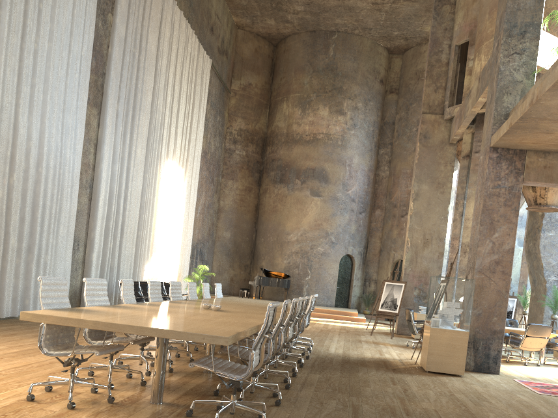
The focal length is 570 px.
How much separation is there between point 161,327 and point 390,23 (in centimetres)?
2158

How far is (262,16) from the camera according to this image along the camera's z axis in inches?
952

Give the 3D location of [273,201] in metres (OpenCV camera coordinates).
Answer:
(-0.22, -0.30, 24.67)

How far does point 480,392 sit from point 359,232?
56.6 ft

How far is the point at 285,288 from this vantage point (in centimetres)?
2239

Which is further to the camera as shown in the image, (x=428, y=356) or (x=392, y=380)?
(x=428, y=356)

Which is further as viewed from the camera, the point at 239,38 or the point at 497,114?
the point at 239,38

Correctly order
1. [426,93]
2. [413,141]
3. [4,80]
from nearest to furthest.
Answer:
[4,80], [426,93], [413,141]

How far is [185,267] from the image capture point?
1993cm

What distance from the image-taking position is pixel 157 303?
6825 millimetres

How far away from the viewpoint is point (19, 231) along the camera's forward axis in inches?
391

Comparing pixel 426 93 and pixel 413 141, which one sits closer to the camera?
pixel 426 93

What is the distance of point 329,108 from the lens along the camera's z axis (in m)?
24.3

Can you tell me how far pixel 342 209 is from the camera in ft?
78.7

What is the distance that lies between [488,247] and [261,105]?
17.6 metres

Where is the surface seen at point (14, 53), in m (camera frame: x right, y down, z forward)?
(-4.26, -2.47, 9.70)

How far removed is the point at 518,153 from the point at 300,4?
1481 centimetres

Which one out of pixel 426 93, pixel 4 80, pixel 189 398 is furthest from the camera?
pixel 426 93

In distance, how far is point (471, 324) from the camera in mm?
9656

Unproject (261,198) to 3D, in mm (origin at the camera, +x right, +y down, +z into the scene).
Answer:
(-778, -430, 25641)

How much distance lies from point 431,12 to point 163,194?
40.5ft

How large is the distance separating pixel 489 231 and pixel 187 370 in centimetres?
588

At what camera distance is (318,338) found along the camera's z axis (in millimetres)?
12610
